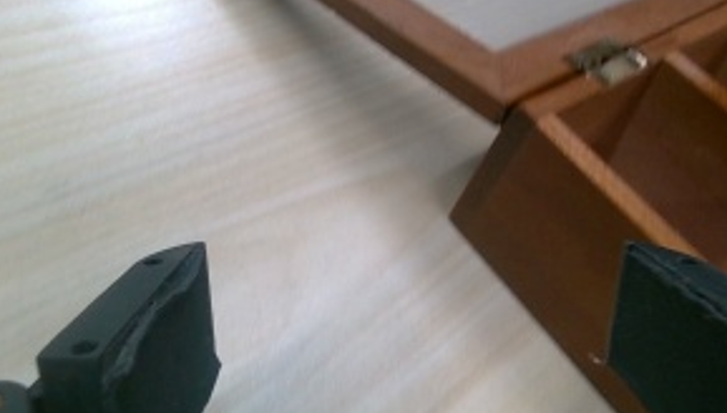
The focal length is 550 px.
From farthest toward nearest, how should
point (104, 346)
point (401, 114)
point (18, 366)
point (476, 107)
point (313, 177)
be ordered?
point (401, 114) > point (313, 177) > point (476, 107) > point (18, 366) > point (104, 346)

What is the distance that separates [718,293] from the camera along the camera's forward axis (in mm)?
74

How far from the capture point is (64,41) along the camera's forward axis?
0.610ft

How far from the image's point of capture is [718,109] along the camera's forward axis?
0.160 metres

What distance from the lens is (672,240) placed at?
11.3cm

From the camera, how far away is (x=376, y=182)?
18.1 cm

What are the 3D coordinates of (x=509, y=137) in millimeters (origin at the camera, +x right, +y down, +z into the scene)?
(39, -18, 146)

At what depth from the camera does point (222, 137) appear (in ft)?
0.582

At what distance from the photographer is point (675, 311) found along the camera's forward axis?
0.078 meters

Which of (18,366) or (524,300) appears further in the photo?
(524,300)

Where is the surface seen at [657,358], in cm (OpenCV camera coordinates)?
(4.4, 2.3, 8.1)

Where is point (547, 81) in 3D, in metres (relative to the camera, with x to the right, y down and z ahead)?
(0.050, -0.034, 0.152)

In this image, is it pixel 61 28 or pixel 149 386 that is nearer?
pixel 149 386

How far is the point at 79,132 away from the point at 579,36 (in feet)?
0.508

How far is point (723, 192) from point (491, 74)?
81 millimetres

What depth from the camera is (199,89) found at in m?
0.187

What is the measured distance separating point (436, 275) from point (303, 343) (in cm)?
4.7

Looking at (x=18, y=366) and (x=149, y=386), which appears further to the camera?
(x=18, y=366)

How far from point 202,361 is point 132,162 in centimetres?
9.9

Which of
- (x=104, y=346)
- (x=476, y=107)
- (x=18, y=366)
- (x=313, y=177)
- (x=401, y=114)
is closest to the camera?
(x=104, y=346)

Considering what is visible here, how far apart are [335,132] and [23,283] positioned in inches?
4.09

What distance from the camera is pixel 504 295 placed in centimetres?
16.6

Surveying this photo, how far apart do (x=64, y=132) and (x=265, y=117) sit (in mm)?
62
